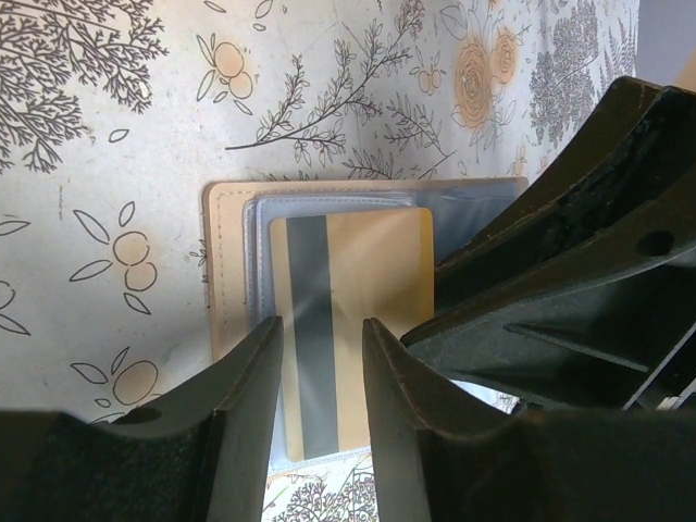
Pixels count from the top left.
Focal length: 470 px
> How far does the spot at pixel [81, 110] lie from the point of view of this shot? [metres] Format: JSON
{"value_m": 0.106}
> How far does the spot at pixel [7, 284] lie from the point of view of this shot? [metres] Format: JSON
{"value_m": 0.098}
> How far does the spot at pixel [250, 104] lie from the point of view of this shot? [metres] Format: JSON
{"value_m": 0.141}
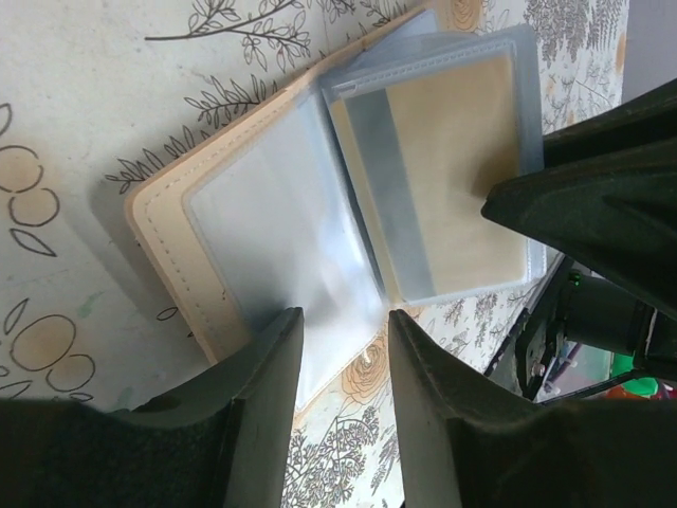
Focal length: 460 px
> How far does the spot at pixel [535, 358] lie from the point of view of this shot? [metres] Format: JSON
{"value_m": 0.371}
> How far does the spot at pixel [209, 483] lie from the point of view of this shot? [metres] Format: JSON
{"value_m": 0.056}
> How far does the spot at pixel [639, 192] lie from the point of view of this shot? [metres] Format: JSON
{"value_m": 0.127}
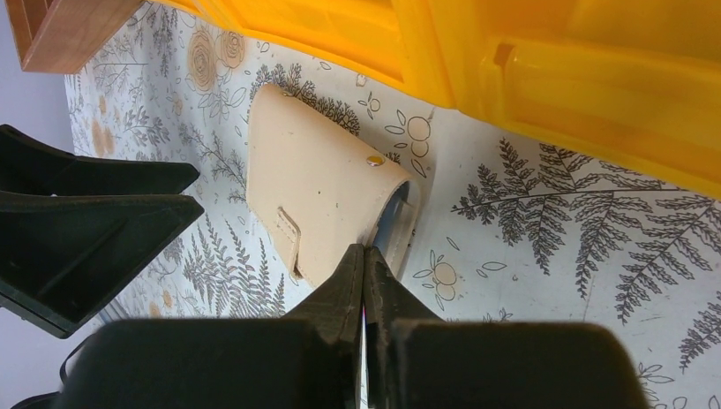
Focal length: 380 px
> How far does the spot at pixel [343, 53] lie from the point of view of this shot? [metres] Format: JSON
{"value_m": 0.126}
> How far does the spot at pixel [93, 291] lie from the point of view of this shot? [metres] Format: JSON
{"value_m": 0.190}
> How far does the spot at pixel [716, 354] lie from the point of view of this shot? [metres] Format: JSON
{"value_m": 0.101}
